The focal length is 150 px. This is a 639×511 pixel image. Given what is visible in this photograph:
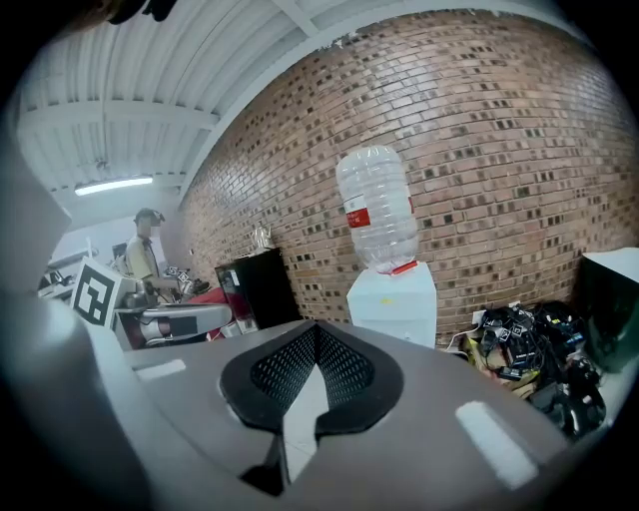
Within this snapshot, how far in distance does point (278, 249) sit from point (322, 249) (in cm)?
37.6

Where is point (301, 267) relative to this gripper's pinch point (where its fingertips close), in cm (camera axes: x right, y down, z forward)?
(-13.5, 6.0, 103.4)

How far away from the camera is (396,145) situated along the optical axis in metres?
0.62

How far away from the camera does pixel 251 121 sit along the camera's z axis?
1012 mm

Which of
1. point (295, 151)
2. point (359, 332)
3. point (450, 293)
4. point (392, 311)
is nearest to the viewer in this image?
point (359, 332)

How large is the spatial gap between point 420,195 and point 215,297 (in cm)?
167.7

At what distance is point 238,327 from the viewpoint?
1109mm

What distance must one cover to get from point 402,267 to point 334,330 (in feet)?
1.51

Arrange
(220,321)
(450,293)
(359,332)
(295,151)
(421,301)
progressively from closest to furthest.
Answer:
(359,332) → (220,321) → (421,301) → (450,293) → (295,151)

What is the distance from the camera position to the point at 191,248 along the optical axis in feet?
8.03

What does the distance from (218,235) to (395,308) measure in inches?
79.05

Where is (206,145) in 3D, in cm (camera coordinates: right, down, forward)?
(-148.5, -141.6, 144.5)

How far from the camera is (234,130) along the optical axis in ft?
3.73

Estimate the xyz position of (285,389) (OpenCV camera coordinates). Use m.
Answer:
(-0.020, 0.078, 0.067)

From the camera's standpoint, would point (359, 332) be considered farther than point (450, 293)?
No

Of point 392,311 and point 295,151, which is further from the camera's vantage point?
point 295,151

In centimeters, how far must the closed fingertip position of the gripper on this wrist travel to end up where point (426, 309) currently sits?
45.6

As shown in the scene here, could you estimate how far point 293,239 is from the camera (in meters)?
1.10

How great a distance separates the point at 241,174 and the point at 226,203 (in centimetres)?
40.5

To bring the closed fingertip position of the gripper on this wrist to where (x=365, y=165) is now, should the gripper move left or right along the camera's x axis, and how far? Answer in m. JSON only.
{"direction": "right", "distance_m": 0.146}

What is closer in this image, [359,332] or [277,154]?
[359,332]

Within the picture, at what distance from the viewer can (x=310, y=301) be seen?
46.93 inches

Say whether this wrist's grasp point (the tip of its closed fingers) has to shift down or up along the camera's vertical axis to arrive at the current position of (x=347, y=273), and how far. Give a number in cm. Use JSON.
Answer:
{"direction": "down", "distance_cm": 8.2}

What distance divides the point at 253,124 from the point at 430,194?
1.45m

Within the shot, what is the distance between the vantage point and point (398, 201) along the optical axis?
41.6cm

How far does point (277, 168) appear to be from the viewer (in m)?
1.01

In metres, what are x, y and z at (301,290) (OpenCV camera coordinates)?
(-0.152, 0.309, 1.206)
